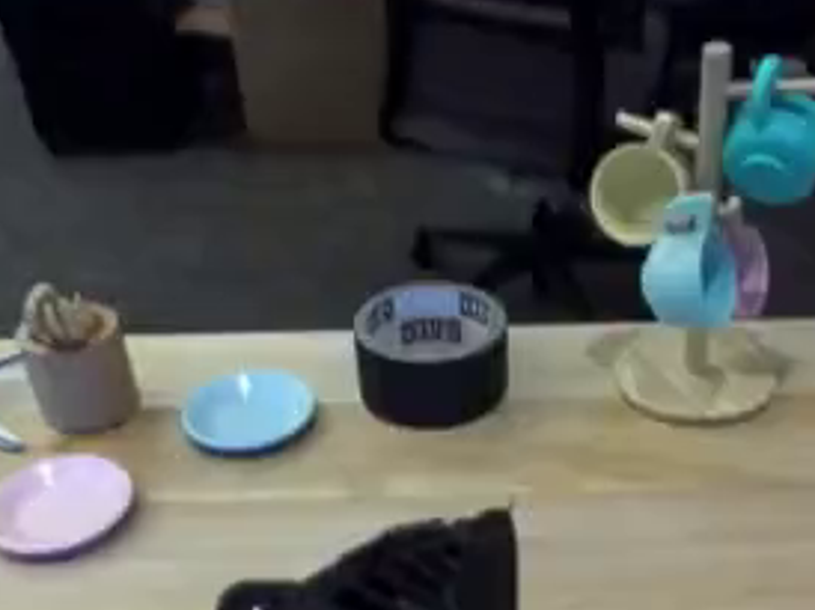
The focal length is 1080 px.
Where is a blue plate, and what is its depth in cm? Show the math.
Position in the image: (248, 415)
Opposite edges: (182, 412), (313, 412)
Size in pixels = 313 - 182 = 131 px
Physical size: about 8.0 cm
Distance from the camera = focal length * physical size / size in pixels = 1080 * 8.0 / 131 = 66.0 cm
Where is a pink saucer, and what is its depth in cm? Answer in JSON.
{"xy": [55, 504], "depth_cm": 60.0}
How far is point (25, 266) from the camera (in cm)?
267.0
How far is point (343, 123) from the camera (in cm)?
302.0
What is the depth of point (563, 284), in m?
2.315
